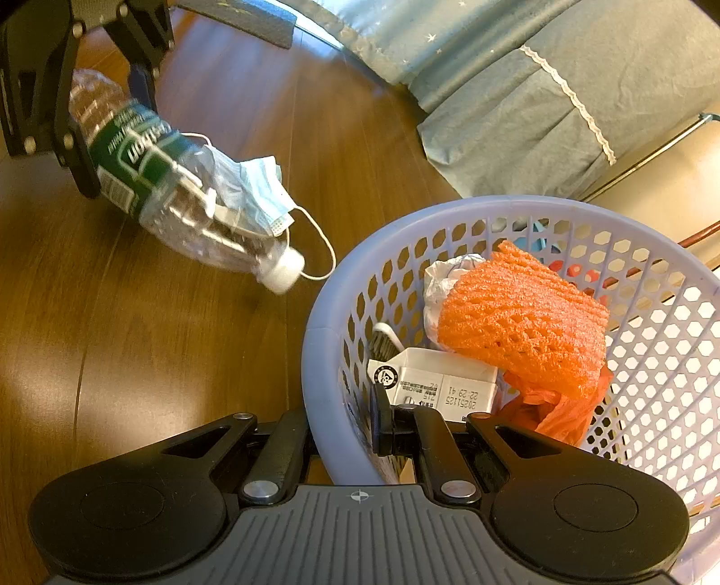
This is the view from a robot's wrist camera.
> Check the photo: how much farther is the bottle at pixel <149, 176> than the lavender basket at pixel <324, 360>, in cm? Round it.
~3 cm.
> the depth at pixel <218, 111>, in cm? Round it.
~30 cm.
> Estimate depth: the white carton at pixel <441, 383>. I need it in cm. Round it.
~13 cm.
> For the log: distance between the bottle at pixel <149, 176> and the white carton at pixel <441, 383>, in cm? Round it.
~17 cm.
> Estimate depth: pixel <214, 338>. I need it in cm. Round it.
~20 cm.
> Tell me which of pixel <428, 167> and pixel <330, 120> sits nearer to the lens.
Pixel <330, 120>.
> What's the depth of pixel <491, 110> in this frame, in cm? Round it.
~52 cm.
